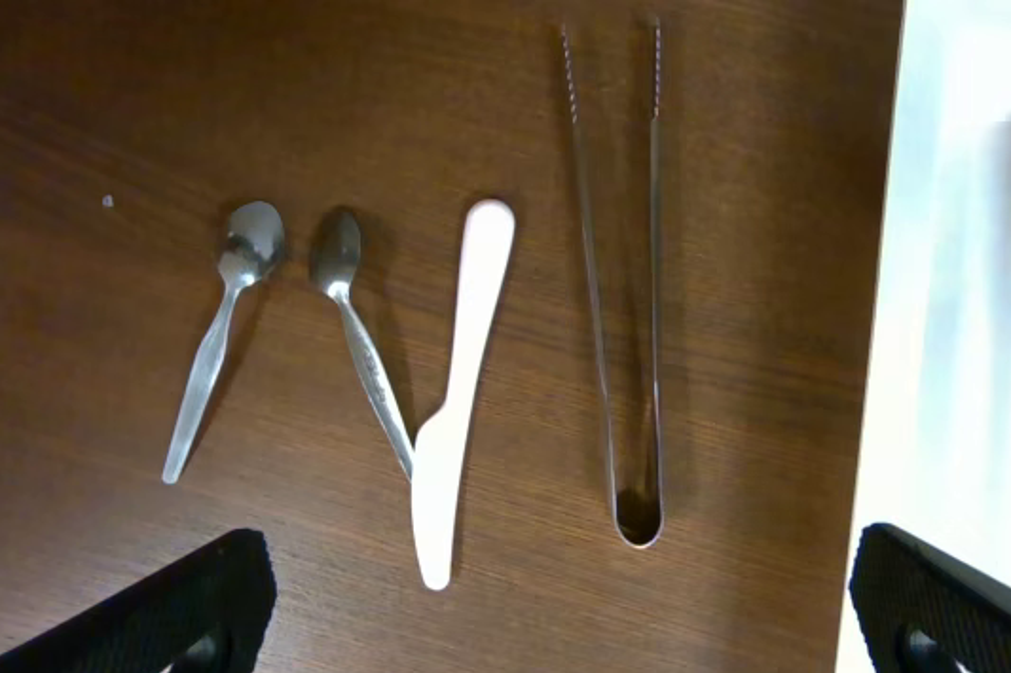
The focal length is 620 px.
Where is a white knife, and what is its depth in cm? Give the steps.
Pixel: (441, 442)
Endpoints: (421, 571), (490, 200)
Size in the image = sqrt((490 - 421)**2 + (571 - 200)**2) = 377 px
Actual size ~ 17.0 cm
Distance = focal length * actual size / size in the image = 620 * 17.0 / 377 = 28.0 cm
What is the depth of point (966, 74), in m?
0.23
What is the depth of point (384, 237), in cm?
28.4
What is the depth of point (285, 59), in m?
0.29
